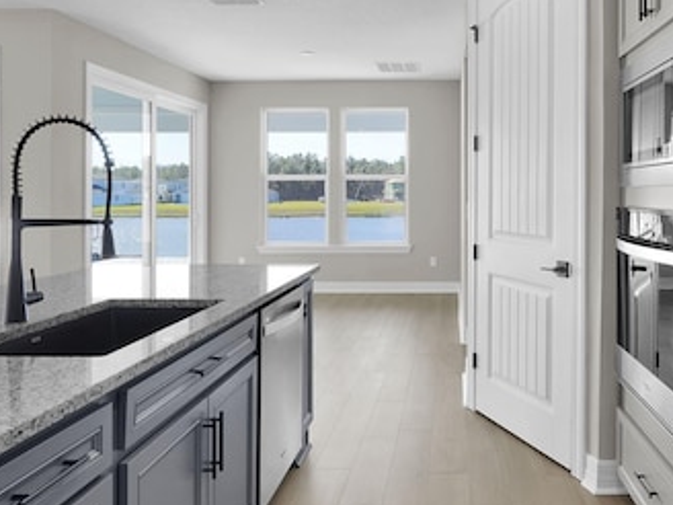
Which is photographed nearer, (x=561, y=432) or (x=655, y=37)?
(x=655, y=37)

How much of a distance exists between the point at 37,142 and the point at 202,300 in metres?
3.81

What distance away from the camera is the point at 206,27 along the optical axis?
5.92 m

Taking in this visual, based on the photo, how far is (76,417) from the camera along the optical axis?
1.42 meters

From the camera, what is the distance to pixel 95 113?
639cm

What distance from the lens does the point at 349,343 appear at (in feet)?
18.7

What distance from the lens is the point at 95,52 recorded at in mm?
6121

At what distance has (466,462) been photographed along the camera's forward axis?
3116 millimetres

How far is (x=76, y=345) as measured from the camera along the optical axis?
7.71 ft

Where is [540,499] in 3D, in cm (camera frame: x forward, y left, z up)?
(271, -85, -102)

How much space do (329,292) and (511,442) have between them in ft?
17.2

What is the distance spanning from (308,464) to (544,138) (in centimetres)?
189

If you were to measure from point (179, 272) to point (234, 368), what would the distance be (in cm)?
108

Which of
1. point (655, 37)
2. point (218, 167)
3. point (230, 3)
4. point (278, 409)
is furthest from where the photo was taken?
point (218, 167)

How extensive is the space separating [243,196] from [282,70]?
5.72 ft

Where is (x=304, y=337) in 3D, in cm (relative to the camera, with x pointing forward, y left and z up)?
(327, 13, -40)

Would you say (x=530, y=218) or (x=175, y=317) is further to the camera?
(x=530, y=218)

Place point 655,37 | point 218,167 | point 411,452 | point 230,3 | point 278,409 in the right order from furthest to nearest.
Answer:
point 218,167 > point 230,3 > point 411,452 > point 278,409 > point 655,37

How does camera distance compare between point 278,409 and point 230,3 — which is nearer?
point 278,409

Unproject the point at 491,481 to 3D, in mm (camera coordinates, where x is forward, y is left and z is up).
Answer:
(2911, -687, -998)

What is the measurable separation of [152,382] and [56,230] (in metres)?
4.41

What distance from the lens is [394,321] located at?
6583 mm

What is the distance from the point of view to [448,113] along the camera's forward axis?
318 inches
